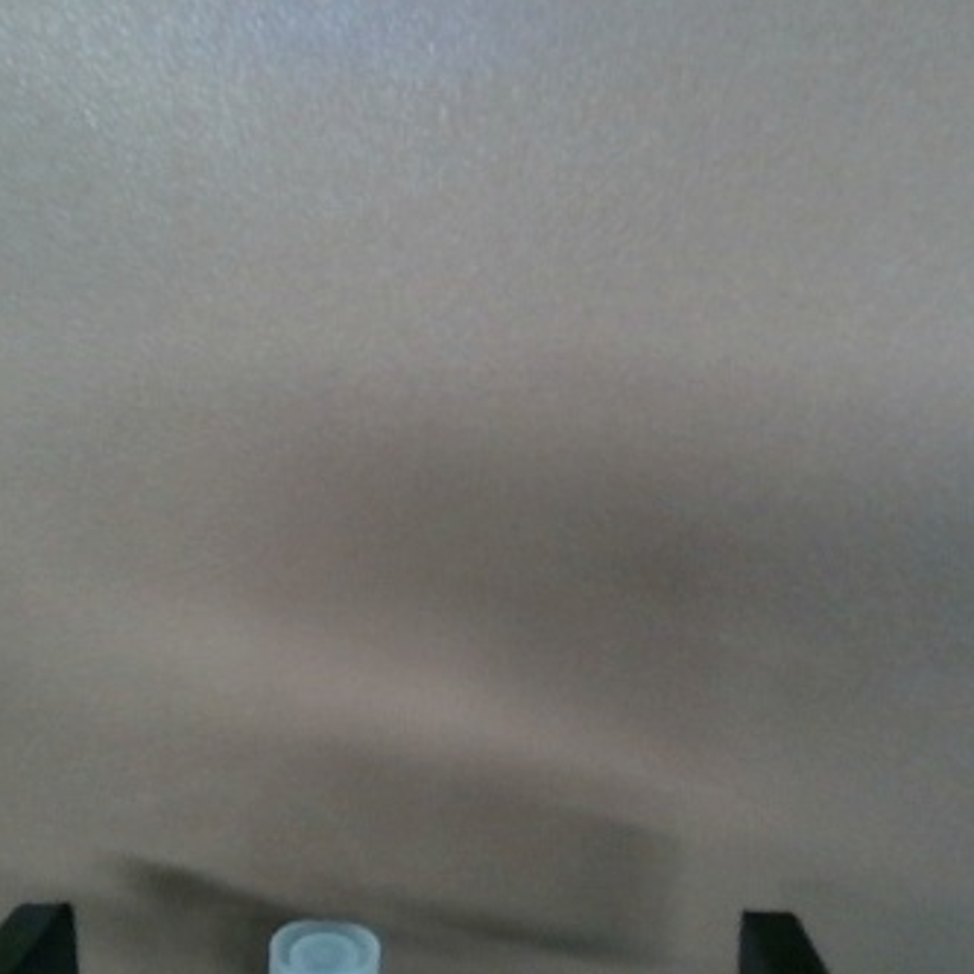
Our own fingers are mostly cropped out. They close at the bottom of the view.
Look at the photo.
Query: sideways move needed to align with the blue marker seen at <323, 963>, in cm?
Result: left by 1.4 cm
